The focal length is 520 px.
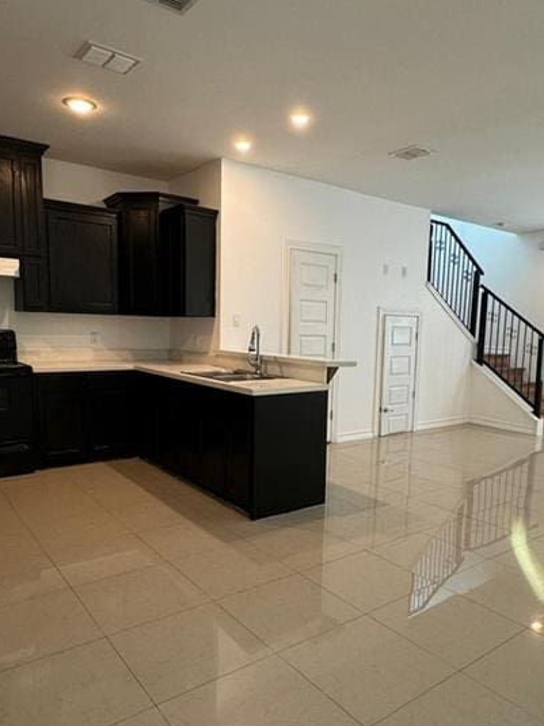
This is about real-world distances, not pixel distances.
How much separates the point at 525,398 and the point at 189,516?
576 cm

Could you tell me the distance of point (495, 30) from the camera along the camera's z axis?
113 inches

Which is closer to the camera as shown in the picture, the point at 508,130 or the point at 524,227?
the point at 508,130

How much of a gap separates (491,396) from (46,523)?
247 inches

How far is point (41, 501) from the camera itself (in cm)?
407

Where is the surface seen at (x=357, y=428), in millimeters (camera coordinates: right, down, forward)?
(1097, 841, 6515)

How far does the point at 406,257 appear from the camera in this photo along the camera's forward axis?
688cm

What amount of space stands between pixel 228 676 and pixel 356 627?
2.15 feet

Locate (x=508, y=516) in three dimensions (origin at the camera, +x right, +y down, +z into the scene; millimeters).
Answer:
(1809, 1177, 3808)

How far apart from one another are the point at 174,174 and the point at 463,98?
336 cm

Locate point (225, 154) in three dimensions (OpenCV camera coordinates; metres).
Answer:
(-0.43, -1.98, 5.15)

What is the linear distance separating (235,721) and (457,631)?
1129 mm

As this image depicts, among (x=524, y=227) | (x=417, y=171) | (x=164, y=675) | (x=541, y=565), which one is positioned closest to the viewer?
(x=164, y=675)

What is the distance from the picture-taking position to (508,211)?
7.02 m

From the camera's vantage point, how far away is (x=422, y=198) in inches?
257

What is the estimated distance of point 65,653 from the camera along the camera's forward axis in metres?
2.16

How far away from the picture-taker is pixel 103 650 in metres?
2.18

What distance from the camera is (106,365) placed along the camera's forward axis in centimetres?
535

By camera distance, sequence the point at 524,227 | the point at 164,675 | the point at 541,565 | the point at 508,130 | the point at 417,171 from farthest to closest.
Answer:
the point at 524,227, the point at 417,171, the point at 508,130, the point at 541,565, the point at 164,675

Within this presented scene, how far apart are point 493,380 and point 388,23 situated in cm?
576

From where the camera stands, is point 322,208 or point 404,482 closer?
point 404,482

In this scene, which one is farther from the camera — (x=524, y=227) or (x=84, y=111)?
(x=524, y=227)

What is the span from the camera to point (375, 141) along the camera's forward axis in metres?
4.58
